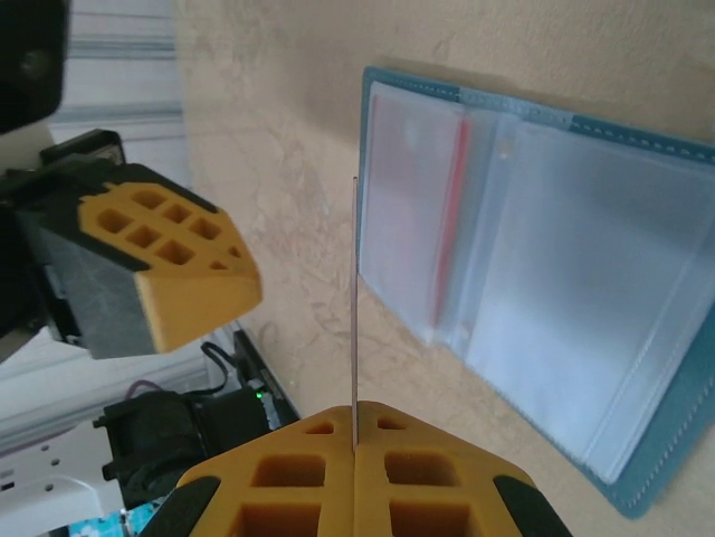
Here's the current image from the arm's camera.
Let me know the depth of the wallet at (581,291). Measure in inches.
5.1
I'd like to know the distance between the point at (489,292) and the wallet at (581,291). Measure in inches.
1.4
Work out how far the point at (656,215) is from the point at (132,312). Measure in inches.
6.1
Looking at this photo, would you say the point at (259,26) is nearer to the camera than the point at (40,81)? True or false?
false
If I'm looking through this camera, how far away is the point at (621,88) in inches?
4.3
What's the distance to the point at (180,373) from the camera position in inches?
29.8
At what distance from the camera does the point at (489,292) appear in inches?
6.4
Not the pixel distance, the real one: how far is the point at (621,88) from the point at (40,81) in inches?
6.7
